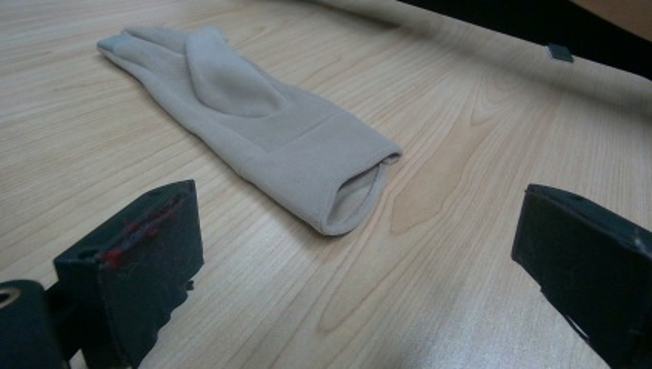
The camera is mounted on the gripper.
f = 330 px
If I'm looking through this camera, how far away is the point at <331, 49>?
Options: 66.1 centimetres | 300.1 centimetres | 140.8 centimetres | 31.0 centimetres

31.0 centimetres

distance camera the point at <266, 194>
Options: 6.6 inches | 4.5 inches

6.6 inches

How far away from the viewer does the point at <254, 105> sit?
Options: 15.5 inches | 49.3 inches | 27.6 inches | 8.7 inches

8.7 inches

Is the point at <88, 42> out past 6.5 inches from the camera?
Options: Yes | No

Yes

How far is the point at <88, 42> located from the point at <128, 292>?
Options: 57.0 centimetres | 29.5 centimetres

29.5 centimetres

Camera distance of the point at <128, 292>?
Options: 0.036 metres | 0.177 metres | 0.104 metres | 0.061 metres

0.061 metres

